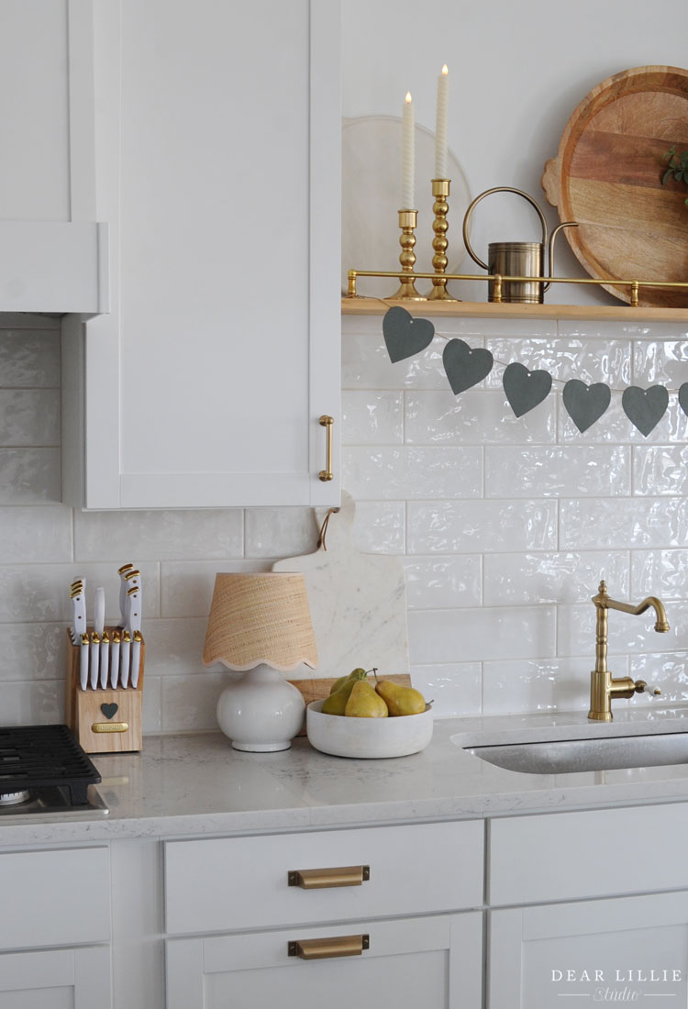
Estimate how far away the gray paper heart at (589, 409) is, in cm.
237.5
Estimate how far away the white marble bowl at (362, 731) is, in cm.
204.1
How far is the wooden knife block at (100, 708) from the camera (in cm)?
207.6
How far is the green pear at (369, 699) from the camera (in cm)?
204.7
